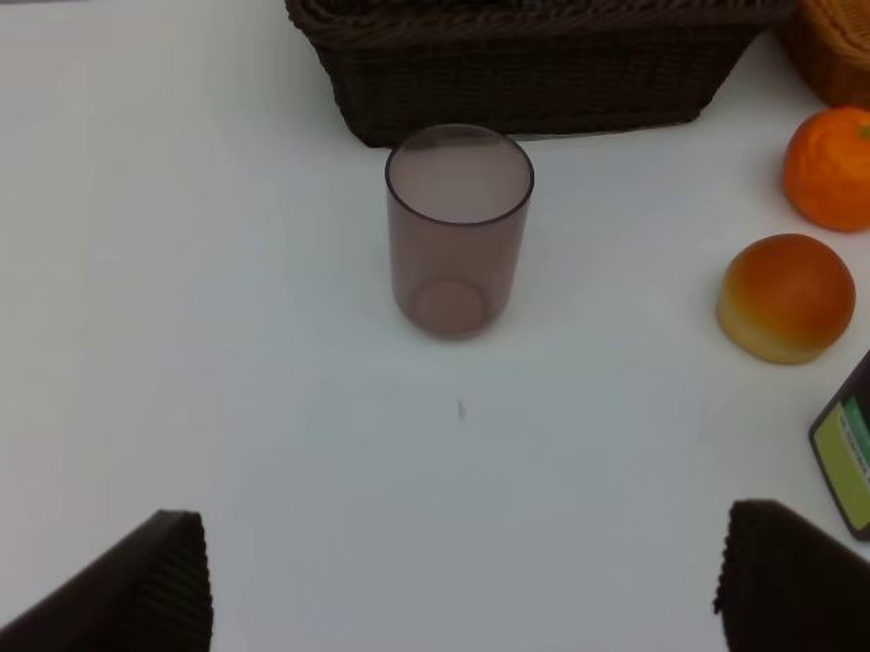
I'm curious how wide the cup is. Roughly is fine.
6 cm
When you look at this picture and think about how far things are from the camera, which would you say is nearer, the reddish-orange fruit or the pump bottle?
the pump bottle
Can you tell how far the cup is from the camera? Roughly is fine.
35 cm
